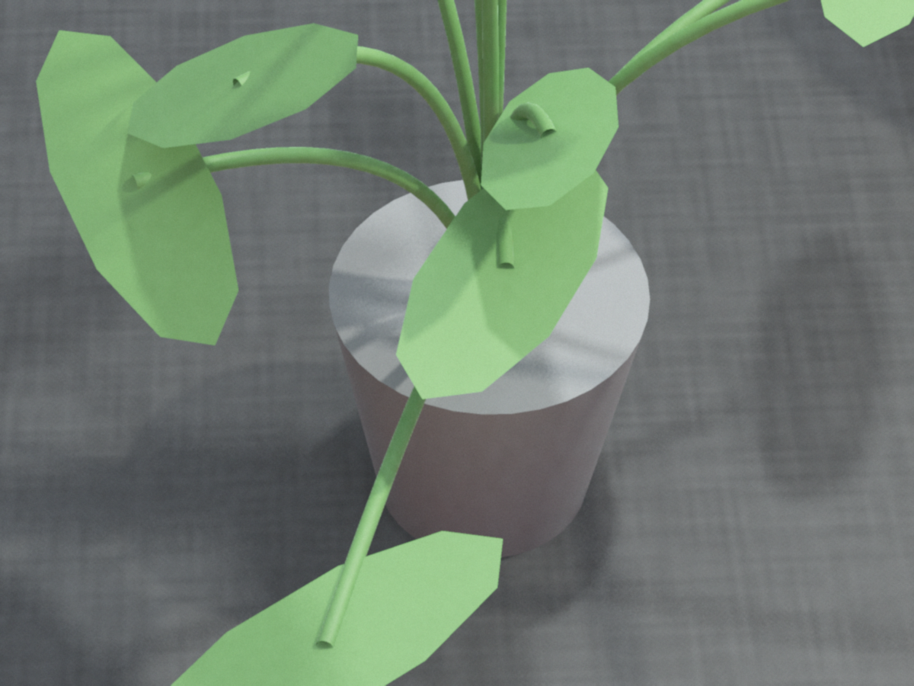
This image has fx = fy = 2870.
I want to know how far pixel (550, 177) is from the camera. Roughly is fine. about 654mm
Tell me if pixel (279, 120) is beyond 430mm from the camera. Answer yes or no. yes
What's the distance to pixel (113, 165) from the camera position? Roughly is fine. about 694mm
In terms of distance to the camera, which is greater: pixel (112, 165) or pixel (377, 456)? pixel (377, 456)
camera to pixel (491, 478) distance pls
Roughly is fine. about 778mm
